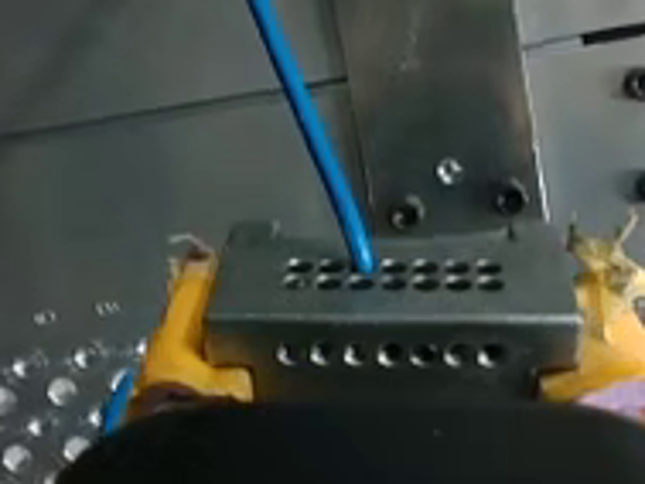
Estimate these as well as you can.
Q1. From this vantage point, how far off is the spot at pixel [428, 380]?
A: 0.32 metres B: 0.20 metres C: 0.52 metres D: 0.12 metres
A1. D

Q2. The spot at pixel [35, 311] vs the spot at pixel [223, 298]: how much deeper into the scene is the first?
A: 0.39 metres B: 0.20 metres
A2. B

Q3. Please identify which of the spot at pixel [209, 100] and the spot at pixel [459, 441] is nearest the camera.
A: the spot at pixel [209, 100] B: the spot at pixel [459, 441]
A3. B

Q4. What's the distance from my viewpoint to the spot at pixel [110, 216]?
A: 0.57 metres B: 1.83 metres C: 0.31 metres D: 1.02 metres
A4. C

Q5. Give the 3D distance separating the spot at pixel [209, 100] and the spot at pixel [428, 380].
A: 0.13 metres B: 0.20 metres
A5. B

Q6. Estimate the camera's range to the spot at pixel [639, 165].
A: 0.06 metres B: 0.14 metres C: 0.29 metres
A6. C

